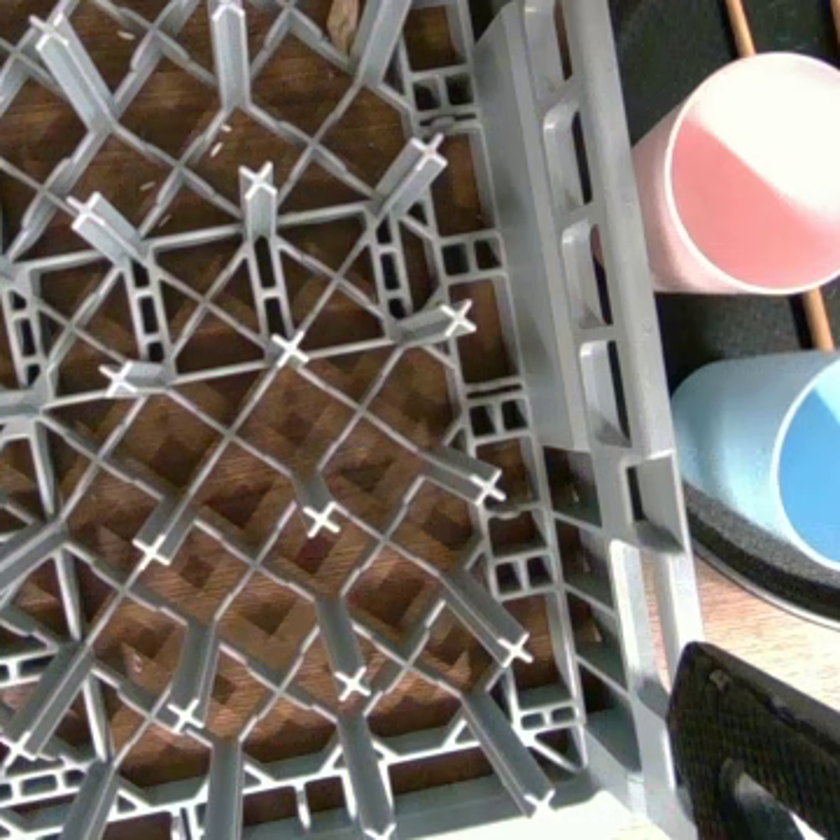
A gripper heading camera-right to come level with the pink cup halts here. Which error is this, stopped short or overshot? stopped short
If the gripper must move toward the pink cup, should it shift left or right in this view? right
